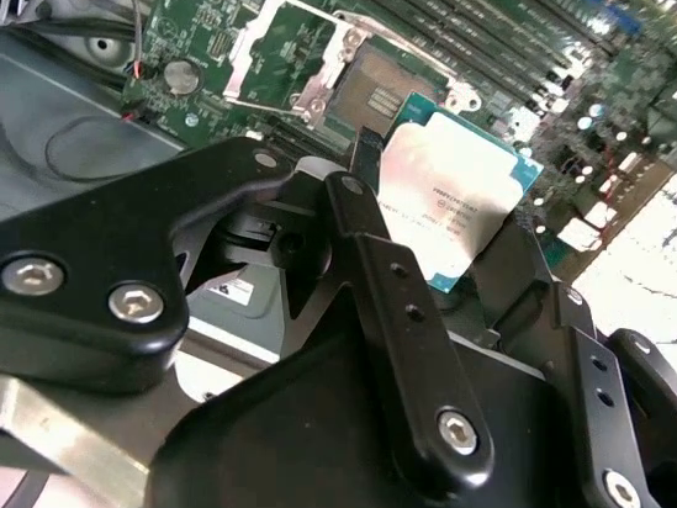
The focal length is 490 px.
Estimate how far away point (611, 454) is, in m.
0.074
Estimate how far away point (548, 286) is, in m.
0.123
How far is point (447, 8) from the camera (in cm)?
27.7
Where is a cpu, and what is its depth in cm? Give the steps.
Location: (454, 184)
Edge pixels: (381, 155), (494, 231)
Size in the image = √((494 - 381)² + (231 - 155)²) = 136 px
Physical size ≈ 4.3 cm
Depth = focal length · physical size / size in the image = 490 · 4.3 / 136 = 15.5 cm
